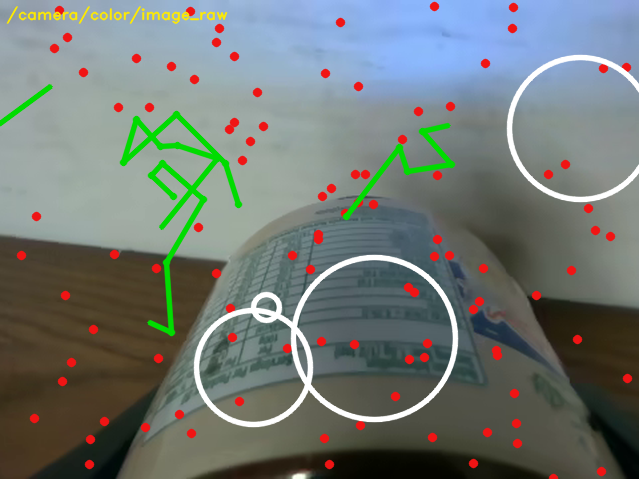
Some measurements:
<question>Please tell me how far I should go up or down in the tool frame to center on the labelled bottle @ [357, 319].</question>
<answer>Target offset 0.033 m up.</answer>
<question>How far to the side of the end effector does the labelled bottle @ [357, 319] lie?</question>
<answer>My estimate is 0.001 m right.</answer>
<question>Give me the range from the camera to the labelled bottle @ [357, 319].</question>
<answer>Around 0.065 m.</answer>
